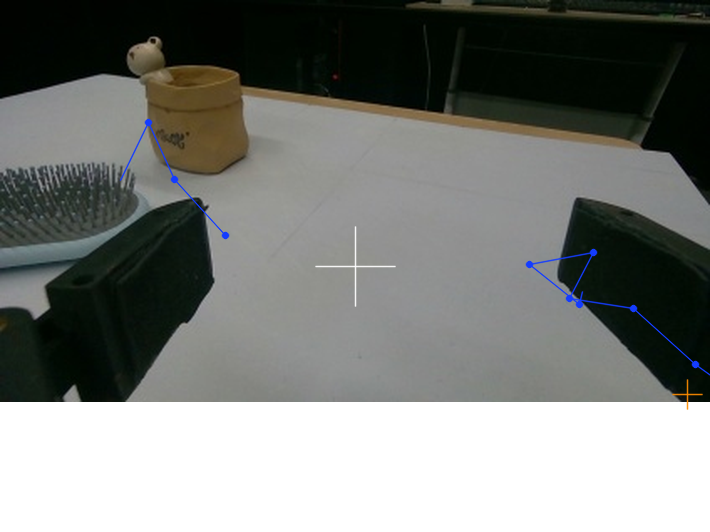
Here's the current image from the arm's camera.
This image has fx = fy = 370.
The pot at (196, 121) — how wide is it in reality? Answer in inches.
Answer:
roughly 3.1 in
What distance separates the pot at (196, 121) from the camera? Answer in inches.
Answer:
The pot at (196, 121) sits about 11.4 in away.
